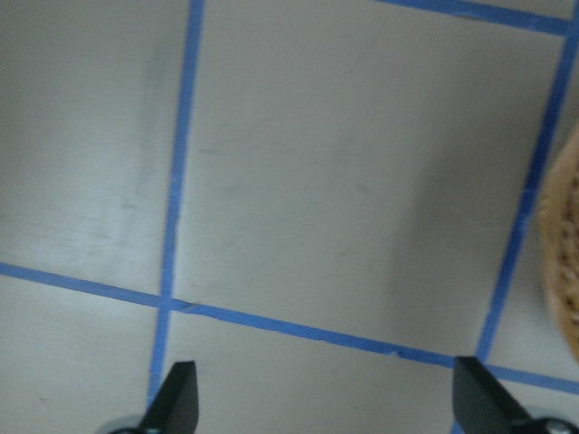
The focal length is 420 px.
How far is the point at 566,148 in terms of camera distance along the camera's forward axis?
21.1cm

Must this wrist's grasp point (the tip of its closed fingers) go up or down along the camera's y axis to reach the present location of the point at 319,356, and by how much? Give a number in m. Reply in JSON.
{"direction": "down", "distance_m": 0.048}

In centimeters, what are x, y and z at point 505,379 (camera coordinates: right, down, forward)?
(15.9, 12.1, 31.1)

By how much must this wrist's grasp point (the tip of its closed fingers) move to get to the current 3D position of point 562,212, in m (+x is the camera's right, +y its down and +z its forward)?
(0.127, -0.060, 0.055)

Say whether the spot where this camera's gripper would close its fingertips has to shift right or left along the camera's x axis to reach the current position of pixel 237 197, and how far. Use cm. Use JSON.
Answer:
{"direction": "left", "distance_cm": 5.0}

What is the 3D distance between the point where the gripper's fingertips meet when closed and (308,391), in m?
0.18

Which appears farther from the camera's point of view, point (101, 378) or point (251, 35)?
point (101, 378)

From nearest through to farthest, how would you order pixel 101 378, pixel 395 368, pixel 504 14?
1. pixel 504 14
2. pixel 395 368
3. pixel 101 378

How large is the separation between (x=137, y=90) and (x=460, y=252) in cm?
24.8

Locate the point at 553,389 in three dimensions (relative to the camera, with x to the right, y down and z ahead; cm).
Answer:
(19.4, 12.8, 31.0)

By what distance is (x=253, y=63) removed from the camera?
275mm

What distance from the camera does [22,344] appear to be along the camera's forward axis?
1.101 ft

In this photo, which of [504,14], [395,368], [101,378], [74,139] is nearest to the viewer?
[504,14]

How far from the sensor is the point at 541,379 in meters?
0.31

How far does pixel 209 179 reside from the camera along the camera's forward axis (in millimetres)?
294

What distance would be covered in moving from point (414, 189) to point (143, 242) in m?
0.20

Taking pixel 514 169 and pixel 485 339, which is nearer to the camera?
pixel 514 169

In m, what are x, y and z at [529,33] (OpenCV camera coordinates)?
(0.148, -0.114, 0.260)

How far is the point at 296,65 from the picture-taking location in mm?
273

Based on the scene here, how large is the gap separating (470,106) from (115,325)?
11.86 inches

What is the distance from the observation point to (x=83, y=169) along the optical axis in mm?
299

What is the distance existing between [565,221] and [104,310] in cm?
31.2

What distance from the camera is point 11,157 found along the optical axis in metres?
0.30

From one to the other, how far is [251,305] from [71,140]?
0.571 ft

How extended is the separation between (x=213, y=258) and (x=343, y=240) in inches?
3.76

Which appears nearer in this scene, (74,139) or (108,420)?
(74,139)

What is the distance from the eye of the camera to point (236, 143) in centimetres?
28.7
